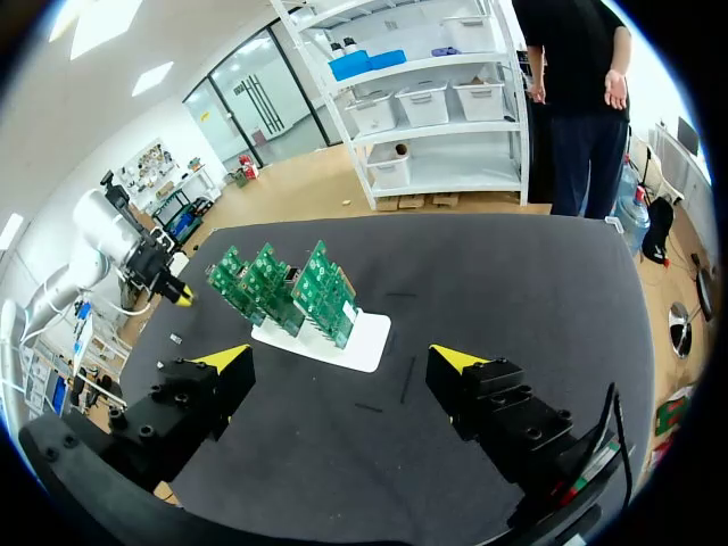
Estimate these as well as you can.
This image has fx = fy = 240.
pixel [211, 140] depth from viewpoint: 3.68m
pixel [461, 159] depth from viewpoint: 1.54m
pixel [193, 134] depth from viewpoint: 3.38m
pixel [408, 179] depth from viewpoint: 1.54m
